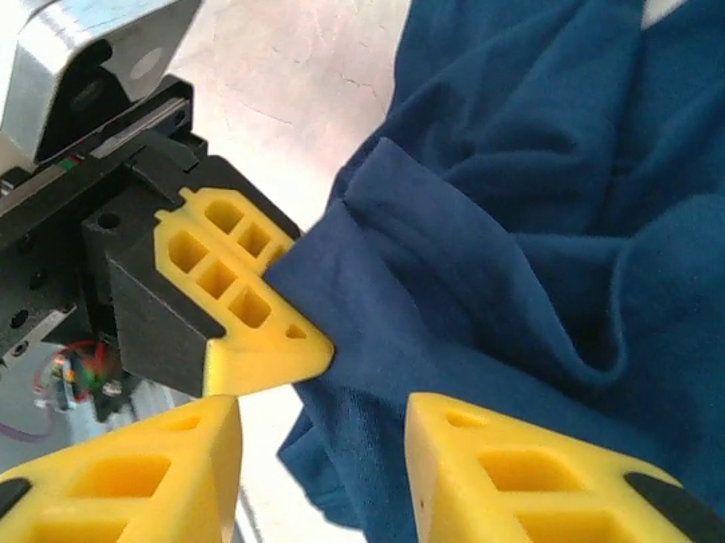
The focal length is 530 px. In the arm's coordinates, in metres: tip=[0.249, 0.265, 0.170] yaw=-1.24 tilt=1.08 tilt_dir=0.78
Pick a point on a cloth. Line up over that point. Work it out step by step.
Cloth: at (490, 282)
Spot straight below the gripper: (576, 454)
Gap right in the picture: about 0.009 m (measured in the arm's xy plane; from this camera angle, the point appears left of the landing spot)
Gap up in the picture: about 0.042 m
Picture right, in the arm's axes = (cos(yaw), sin(yaw)) = (cos(-1.24), sin(-1.24)) = (0.325, -0.946)
Picture up, in the arm's axes = (-sin(yaw), cos(yaw)) = (0.946, 0.325)
Move = gap right * picture right + gap up * picture up = 0.009 * (0.325, -0.946) + 0.042 * (0.946, 0.325) = (0.043, 0.005) m
New position = tip + move = (0.249, 0.265) + (0.043, 0.005) = (0.292, 0.270) m
Distance to move = sqrt(0.043^2 + 0.005^2) = 0.043 m
Lined up before the move (within 0.02 m)? 0.043 >= 0.02, so no
